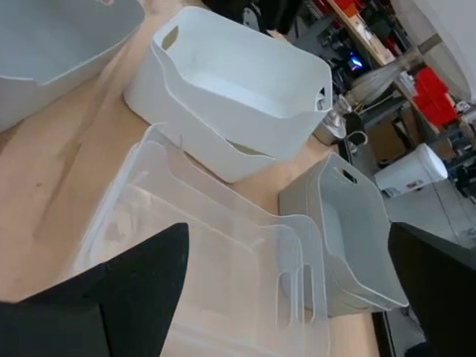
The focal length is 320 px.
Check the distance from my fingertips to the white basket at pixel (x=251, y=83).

36.7 cm.

